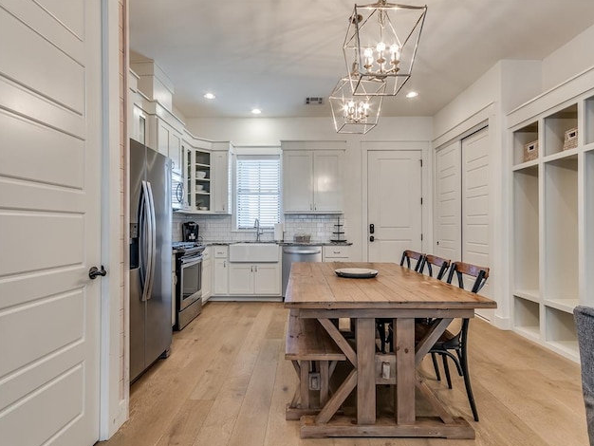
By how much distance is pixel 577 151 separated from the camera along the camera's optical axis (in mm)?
2783

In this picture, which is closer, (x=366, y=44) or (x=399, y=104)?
(x=366, y=44)

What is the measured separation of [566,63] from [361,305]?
3.49 meters

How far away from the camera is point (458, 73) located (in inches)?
156

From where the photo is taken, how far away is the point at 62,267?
1524 mm

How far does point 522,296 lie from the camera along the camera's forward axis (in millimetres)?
3516

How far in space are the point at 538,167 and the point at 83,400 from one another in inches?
160

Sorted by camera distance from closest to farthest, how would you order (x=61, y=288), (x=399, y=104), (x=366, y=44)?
(x=61, y=288) → (x=366, y=44) → (x=399, y=104)

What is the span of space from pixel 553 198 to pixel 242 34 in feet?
10.9

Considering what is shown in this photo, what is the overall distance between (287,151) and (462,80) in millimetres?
2573

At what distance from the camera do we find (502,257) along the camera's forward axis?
3.67 m

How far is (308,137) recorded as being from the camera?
18.1 feet

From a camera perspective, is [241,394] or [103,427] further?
[241,394]

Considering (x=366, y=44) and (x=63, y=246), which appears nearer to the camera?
(x=63, y=246)

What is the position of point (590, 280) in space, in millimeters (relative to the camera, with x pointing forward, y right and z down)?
(2743, 2395, 468)

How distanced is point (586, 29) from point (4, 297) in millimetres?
4577

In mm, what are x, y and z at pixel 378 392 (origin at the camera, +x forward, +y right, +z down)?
(2265, 545, 1137)

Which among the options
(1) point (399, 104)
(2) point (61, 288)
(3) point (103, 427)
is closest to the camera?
(2) point (61, 288)

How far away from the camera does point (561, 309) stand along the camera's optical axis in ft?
9.84

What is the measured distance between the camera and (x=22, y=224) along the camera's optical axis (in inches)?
51.8

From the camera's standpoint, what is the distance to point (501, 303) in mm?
3674

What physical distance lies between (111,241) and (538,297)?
3717 mm

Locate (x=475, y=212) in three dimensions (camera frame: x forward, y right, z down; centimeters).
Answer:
(421, 224, -14)
